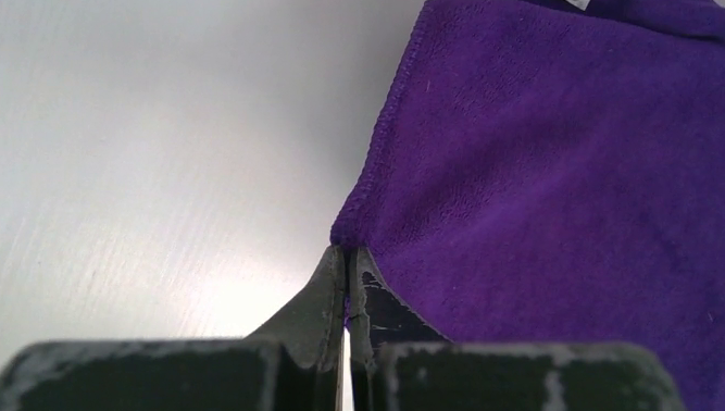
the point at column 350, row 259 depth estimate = 131mm.
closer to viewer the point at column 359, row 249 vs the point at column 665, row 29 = The point at column 359, row 249.
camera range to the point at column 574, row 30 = 220mm.
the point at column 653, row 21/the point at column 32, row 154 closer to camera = The point at column 32, row 154.
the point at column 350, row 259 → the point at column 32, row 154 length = 153mm.
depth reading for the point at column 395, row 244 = 212mm.
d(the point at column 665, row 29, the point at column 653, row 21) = 9mm.
